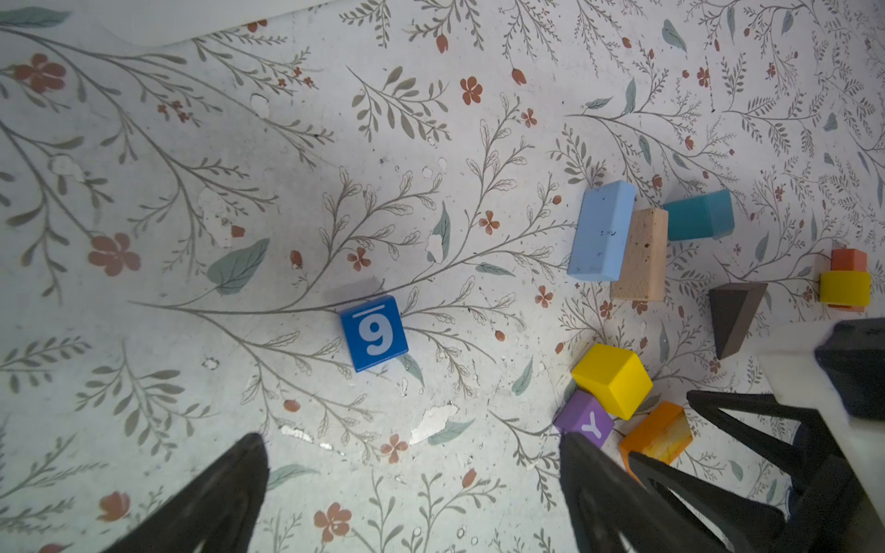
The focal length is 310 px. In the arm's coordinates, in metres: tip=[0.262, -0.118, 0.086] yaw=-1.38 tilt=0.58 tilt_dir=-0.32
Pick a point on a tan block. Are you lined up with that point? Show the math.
Tan block: pixel (640, 285)
Going straight down, the gripper lands at: (368, 375)
Gap right in the image ≈ 0.184 m
Gap up in the image ≈ 0.047 m
Image right, in the arm's axes = (cos(yaw), sin(yaw)) = (cos(-1.38), sin(-1.38)) = (0.190, -0.982)
Image up, in the arm's axes = (-sin(yaw), cos(yaw)) = (0.982, 0.190)
Move = gap right × image right + gap up × image up = 0.184 × (0.190, -0.982) + 0.047 × (0.982, 0.190) = (0.081, -0.172) m
New position = tip + move = (0.262, -0.118) + (0.081, -0.172) = (0.343, -0.290) m
Distance to move = √(0.081² + (-0.172)²) = 0.190 m
Lined up (within 0.02 m)? 0.190 ≥ 0.02, so no
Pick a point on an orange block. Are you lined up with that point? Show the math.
Orange block: pixel (662, 436)
Going straight down, the gripper lands at: (368, 375)
Gap right in the image ≈ 0.216 m
Gap up in the image ≈ -0.059 m
Image right, in the arm's axes = (cos(yaw), sin(yaw)) = (cos(-1.38), sin(-1.38)) = (0.190, -0.982)
Image up, in the arm's axes = (-sin(yaw), cos(yaw)) = (0.982, 0.190)
Move = gap right × image right + gap up × image up = 0.216 × (0.190, -0.982) + (-0.059) × (0.982, 0.190) = (-0.017, -0.223) m
New position = tip + move = (0.262, -0.118) + (-0.017, -0.223) = (0.245, -0.341) m
Distance to move = √((-0.017)² + (-0.223)²) = 0.224 m
Lined up (within 0.02 m)? 0.224 ≥ 0.02, so no
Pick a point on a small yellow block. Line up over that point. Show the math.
Small yellow block: pixel (610, 373)
Going straight down, the gripper lands at: (368, 375)
Gap right in the image ≈ 0.151 m
Gap up in the image ≈ -0.007 m
Image right, in the arm's axes = (cos(yaw), sin(yaw)) = (cos(-1.38), sin(-1.38)) = (0.190, -0.982)
Image up, in the arm's axes = (-sin(yaw), cos(yaw)) = (0.982, 0.190)
Move = gap right × image right + gap up × image up = 0.151 × (0.190, -0.982) + (-0.007) × (0.982, 0.190) = (0.022, -0.150) m
New position = tip + move = (0.262, -0.118) + (0.022, -0.150) = (0.284, -0.268) m
Distance to move = √(0.022² + (-0.150)²) = 0.152 m
Lined up before moving (within 0.02 m)? 0.152 ≥ 0.02, so no
